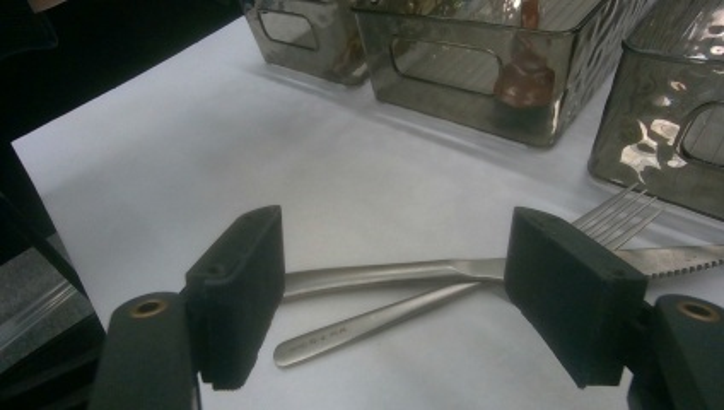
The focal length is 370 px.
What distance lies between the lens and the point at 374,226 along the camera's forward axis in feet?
0.741

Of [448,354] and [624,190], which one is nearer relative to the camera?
[448,354]

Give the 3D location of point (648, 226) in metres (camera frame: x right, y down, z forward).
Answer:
(0.144, 0.011, 0.185)

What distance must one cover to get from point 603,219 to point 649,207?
0.077 feet

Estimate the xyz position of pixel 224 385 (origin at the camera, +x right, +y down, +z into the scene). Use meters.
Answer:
(-0.026, 0.034, 0.070)

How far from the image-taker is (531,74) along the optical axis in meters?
0.201

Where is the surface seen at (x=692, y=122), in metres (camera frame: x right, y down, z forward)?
(0.140, -0.035, 0.155)

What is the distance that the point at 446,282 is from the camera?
190mm

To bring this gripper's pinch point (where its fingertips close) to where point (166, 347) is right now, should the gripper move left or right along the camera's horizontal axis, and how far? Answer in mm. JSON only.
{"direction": "left", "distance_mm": 38}

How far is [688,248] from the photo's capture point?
16.7 cm

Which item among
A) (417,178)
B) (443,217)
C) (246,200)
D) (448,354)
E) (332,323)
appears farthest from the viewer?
(246,200)

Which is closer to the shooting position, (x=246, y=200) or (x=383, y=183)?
(x=383, y=183)

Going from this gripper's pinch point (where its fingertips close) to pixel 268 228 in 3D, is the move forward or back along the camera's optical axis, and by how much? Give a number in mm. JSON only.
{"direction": "back", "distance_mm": 26}

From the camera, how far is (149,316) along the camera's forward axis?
62 millimetres

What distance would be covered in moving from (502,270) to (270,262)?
0.447 feet

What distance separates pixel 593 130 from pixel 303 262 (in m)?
0.201

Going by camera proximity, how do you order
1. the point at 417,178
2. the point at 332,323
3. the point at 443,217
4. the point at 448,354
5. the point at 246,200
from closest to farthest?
the point at 448,354 → the point at 332,323 → the point at 443,217 → the point at 417,178 → the point at 246,200

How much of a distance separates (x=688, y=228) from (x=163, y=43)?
90.8cm

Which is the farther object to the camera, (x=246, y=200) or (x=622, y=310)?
(x=246, y=200)

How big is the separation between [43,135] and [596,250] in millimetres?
542

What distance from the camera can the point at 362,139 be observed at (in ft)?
0.934

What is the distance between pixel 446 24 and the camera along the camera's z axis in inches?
8.52

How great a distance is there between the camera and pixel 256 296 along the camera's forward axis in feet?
0.254

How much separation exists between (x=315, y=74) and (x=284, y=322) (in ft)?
0.831

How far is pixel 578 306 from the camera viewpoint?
74mm

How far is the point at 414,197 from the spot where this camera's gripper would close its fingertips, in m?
0.124

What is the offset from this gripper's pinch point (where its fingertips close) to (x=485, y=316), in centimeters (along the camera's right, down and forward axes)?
(5.0, 4.6, 6.2)
